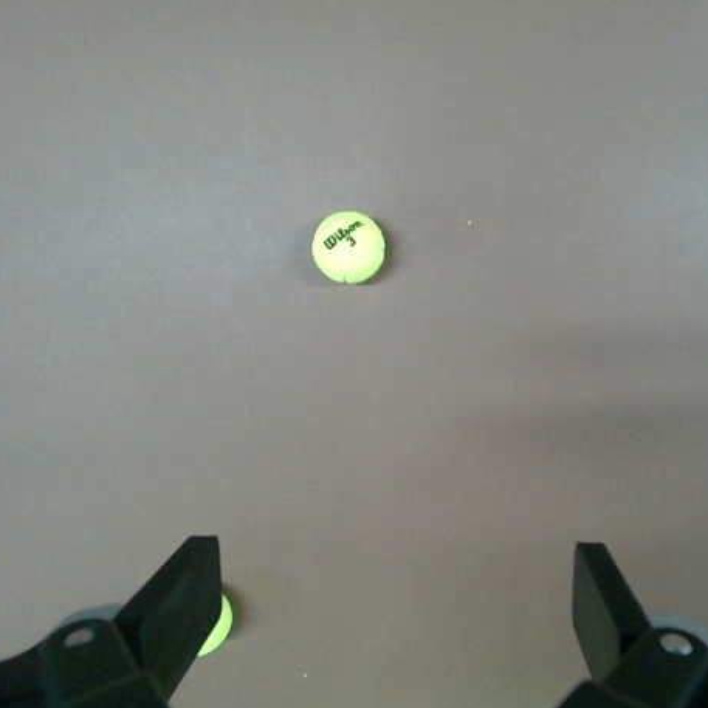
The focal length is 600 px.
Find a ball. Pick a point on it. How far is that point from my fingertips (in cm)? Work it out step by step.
Where the fingertips would meet: at (397, 576), depth: about 16.4 cm
Ball: at (349, 242), depth: about 55.2 cm
Ahead = object depth - fingertip depth = 55.2 - 16.4 = 38.8 cm
Right of the fingertips: about -6.9 cm
Down from the fingertips: about -16.0 cm
Distance = sqrt(ahead^2 + right^2 + down^2) = sqrt(38.8^2 + (-6.9)^2 + (-16.0)^2) = 42.5 cm
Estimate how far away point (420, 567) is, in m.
0.655
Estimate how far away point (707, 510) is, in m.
0.653
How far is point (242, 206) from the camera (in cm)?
60.5
